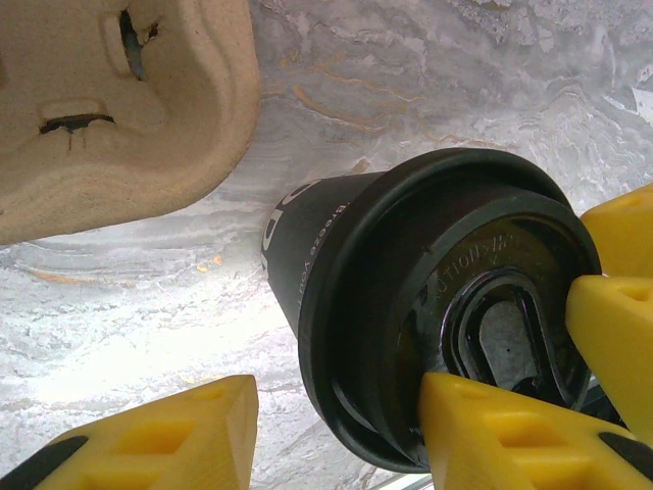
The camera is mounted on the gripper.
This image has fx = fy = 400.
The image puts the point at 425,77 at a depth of 8 in.
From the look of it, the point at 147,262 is 7 in from the camera.
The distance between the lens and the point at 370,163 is 8 in.
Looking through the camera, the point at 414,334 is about 3 in away.
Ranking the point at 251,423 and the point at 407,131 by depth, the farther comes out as the point at 407,131.
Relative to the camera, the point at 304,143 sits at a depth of 8 in.
